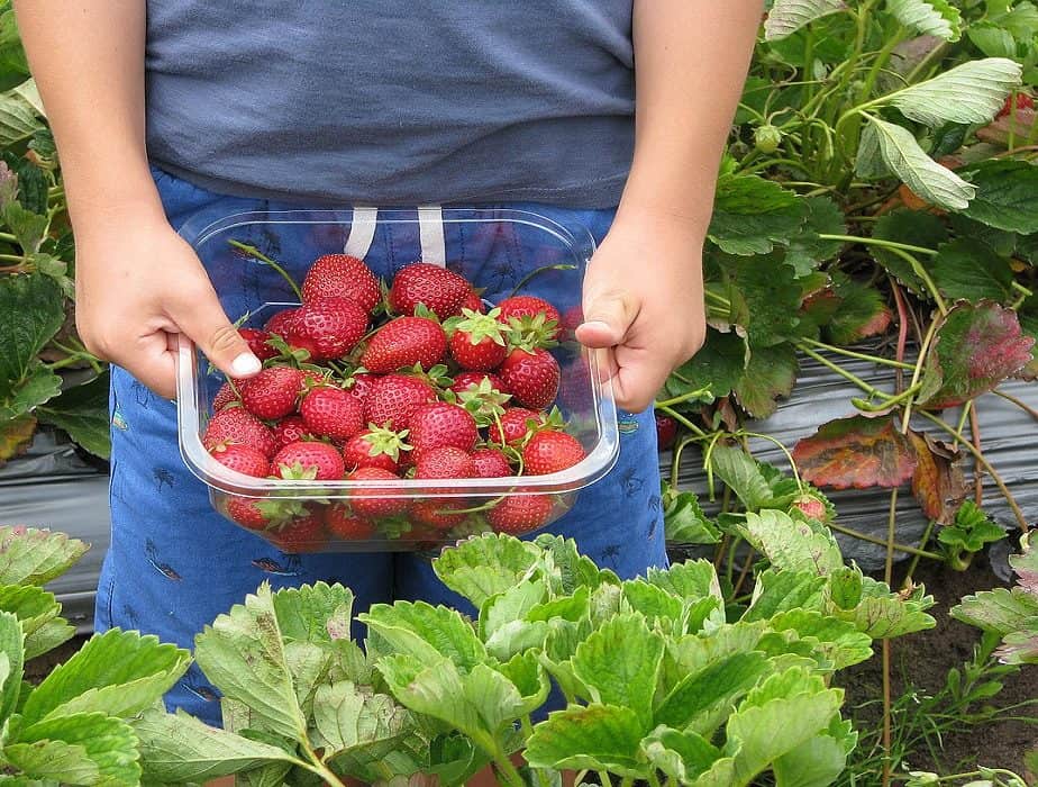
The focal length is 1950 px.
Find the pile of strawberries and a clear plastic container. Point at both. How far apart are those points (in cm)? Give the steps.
Pile of strawberries: at (394, 406), depth ≈ 81.9 cm
Clear plastic container: at (397, 246), depth ≈ 88.9 cm
Gap in the image plane ≈ 7.2 cm
Depth gap = 88.9 − 81.9 = 7.0 cm
Straight-line distance = √(gap in the image plane² + depth gap²) = √(7.2² + 7.0²) = 10.0 cm
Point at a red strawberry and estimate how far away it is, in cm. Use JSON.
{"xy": [404, 345], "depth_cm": 84.3}
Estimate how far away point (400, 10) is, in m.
0.828
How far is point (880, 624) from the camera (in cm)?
67.3
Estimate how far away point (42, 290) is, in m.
1.197
